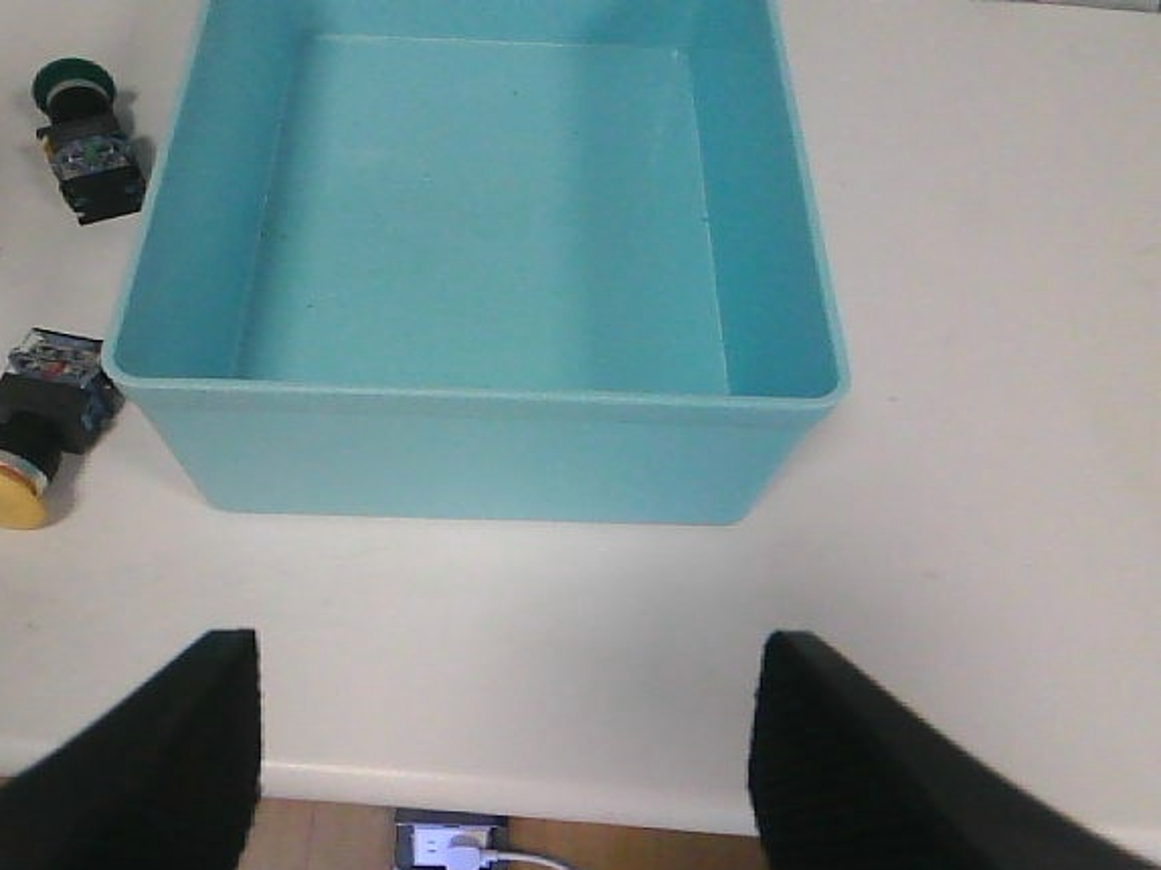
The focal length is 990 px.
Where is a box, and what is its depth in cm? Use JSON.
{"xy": [480, 257], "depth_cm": 47.4}
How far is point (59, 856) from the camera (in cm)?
6.8
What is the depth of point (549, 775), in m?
0.357
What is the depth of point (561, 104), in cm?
53.0
